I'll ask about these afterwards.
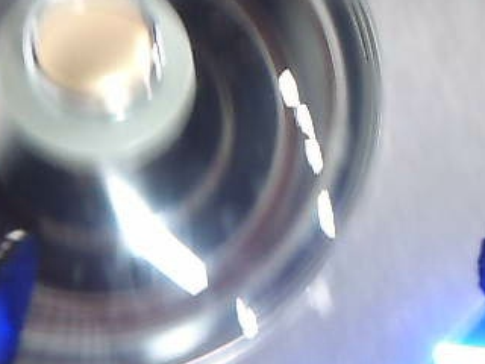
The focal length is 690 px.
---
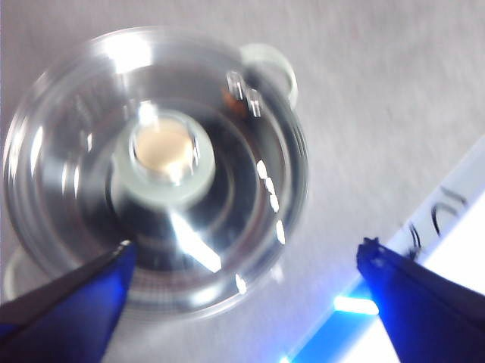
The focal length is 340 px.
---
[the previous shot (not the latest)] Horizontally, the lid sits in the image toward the left.
